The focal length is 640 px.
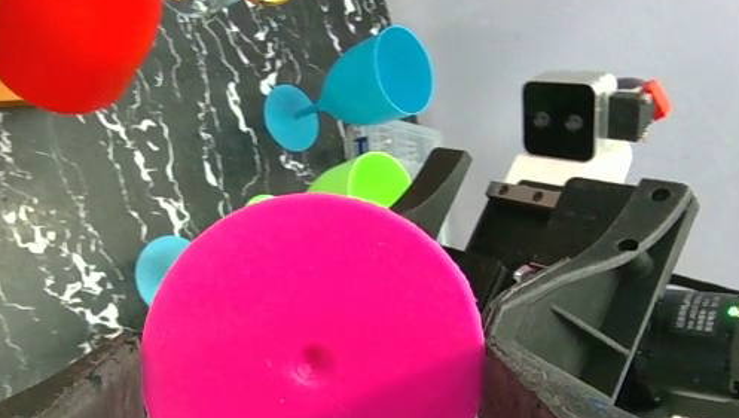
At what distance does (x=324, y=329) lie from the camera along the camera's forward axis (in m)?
0.13

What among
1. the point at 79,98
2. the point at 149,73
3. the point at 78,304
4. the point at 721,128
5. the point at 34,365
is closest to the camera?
the point at 79,98

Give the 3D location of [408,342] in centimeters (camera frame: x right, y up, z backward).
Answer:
(0.8, -2.8, -13.4)

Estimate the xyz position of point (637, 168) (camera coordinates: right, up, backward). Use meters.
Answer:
(0.298, 0.043, -0.749)

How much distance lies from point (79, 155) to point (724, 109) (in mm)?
625

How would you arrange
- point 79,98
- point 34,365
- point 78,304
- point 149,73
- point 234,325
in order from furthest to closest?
point 149,73 → point 78,304 → point 34,365 → point 79,98 → point 234,325

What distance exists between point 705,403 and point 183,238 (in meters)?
0.44

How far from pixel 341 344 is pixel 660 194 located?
20.8 cm

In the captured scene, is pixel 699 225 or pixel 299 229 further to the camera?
pixel 699 225

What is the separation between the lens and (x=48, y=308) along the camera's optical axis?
1.634ft

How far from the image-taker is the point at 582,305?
0.853 ft

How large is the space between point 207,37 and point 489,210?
41.9 cm

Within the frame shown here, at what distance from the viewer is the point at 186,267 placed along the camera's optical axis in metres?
0.13

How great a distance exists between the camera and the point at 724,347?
1.037 ft

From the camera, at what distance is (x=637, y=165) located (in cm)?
74.8

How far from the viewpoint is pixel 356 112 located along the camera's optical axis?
0.64 meters

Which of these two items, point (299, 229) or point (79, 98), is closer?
point (299, 229)

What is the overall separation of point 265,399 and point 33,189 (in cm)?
45.8

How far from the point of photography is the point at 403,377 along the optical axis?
0.13 metres

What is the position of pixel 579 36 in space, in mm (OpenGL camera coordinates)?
(234, 192, -764)

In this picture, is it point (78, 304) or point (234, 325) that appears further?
point (78, 304)

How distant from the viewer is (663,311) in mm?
337

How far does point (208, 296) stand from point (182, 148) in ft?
1.69
